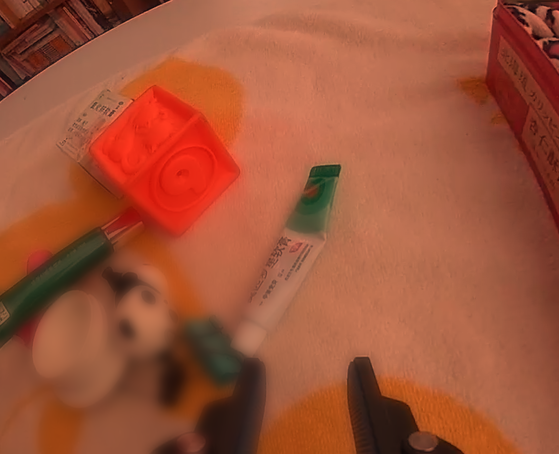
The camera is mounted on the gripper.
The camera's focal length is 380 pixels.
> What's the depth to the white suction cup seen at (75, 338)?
around 0.168 m
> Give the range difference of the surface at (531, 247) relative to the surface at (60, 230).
around -0.099 m
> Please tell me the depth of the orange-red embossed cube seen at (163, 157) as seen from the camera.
around 0.172 m
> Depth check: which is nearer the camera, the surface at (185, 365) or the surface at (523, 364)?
the surface at (523, 364)
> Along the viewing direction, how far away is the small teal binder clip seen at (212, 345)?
around 0.157 m
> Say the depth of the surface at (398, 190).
around 0.178 m
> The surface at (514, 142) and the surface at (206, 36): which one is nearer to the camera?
the surface at (514, 142)
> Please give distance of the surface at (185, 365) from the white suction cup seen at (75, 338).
around 0.062 m
